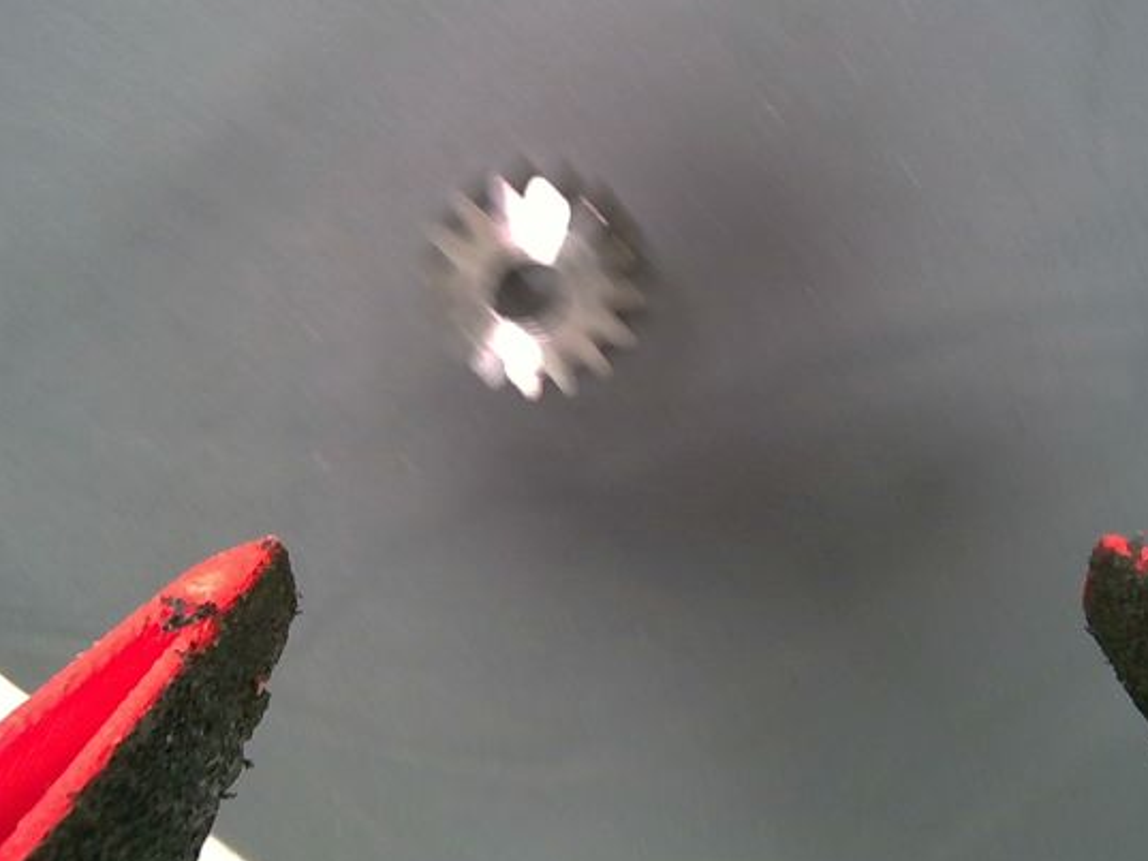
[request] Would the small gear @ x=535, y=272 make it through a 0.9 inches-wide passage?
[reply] no
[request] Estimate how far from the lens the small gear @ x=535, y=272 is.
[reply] 6.2 inches
